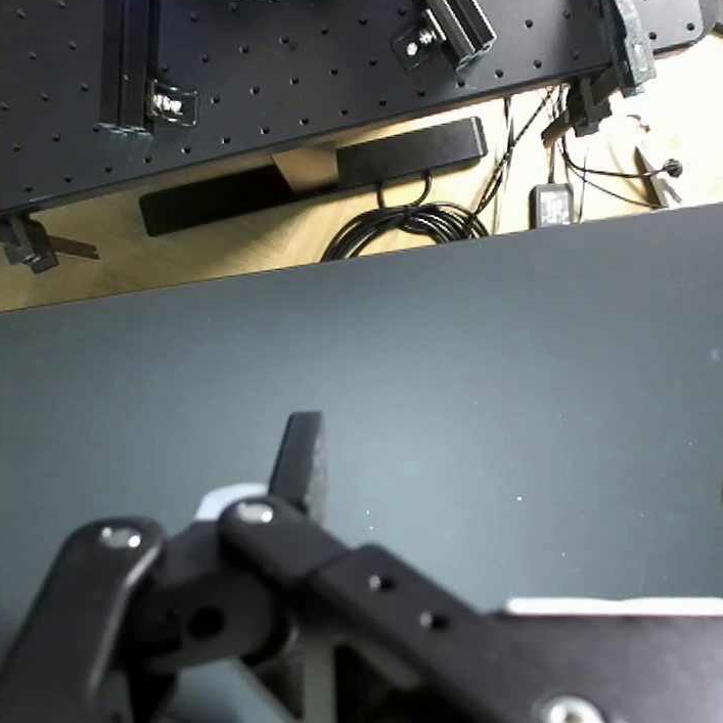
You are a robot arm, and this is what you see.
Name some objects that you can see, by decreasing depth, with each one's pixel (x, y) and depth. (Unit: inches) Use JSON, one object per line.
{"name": "coiled black cable", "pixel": [442, 222], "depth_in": 51.9}
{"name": "black power adapter", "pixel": [552, 204], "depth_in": 51.6}

